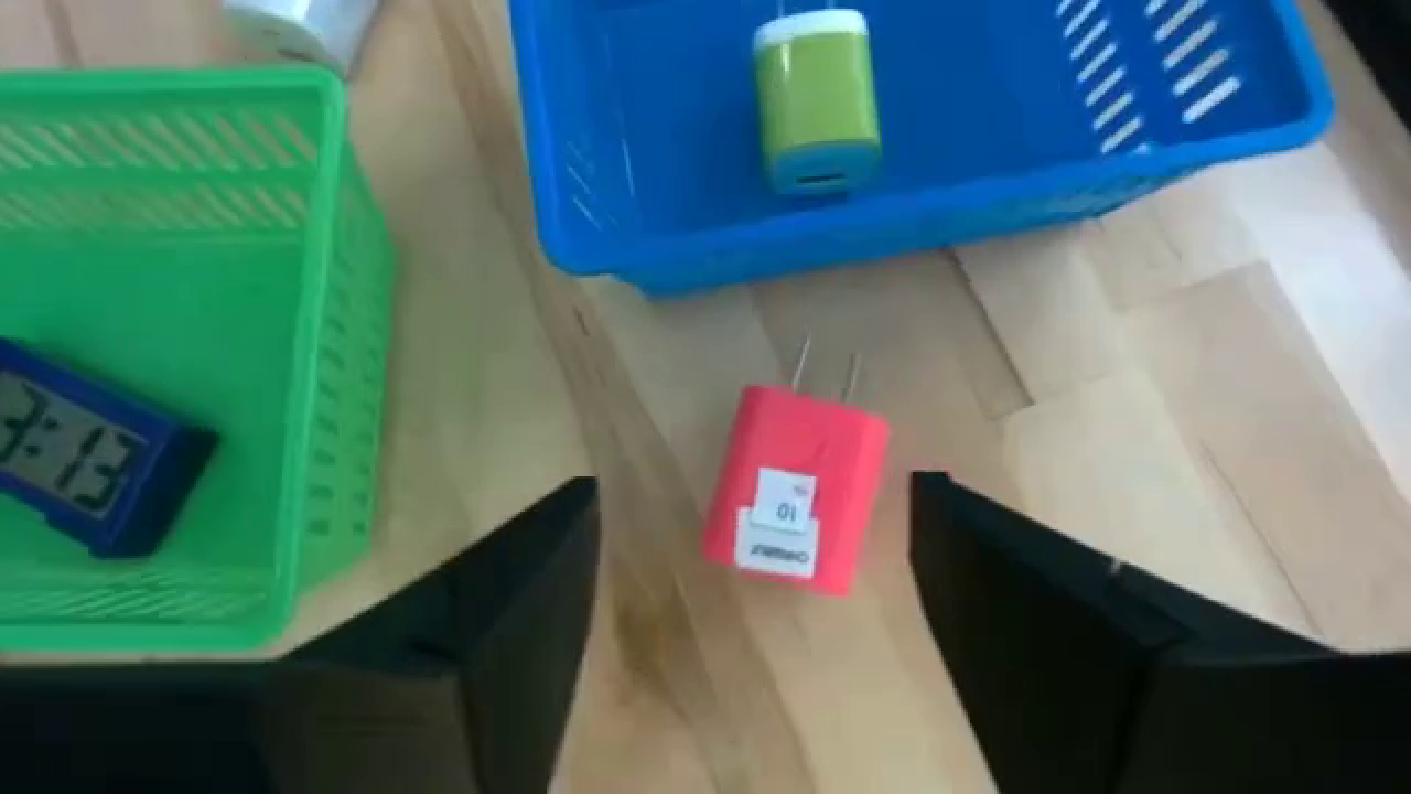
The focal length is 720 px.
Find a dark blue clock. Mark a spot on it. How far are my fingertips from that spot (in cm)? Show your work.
Where the fingertips would meet: at (772, 512), depth ≈ 10.9 cm
Dark blue clock: at (91, 459), depth ≈ 17.6 cm
Forward = object depth - fingertip depth = 17.6 - 10.9 = 6.7 cm
Right of the fingertips ≈ -16.2 cm
Down from the fingertips ≈ -0.1 cm
Total distance = √(forward² + right² + down²) = √(6.7² + (-16.2)² + (-0.1)²) = 17.5 cm
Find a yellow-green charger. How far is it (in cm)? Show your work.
Pixel: (814, 100)
Opposite edges: (759, 109), (873, 97)
Span in the image = √((873 - 759)² + (109 - 97)²) = 115 px
Actual span ≈ 2.7 cm
Distance from the camera = focal length × actual span / span in the image = 720 × 2.7 / 115 = 16.9 cm
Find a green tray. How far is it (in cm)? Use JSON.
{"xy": [199, 351], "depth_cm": 19.3}
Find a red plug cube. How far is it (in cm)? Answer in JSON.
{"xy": [799, 490], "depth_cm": 15.2}
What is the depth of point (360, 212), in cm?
16.4
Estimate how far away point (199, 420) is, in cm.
19.0
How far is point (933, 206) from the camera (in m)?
0.136
